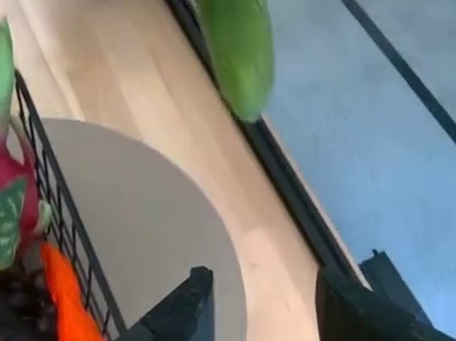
**Question:** how far in front of the tool tip is the orange carrot at (83, 340), along the approach
**Answer:** Looks like 10.5 centimetres.

**Question:** Aligning with the orange carrot at (83, 340). Lateral correction? Vertical correction?
**Answer:** The offset is 9.0 centimetres to the left and 9.4 centimetres down.

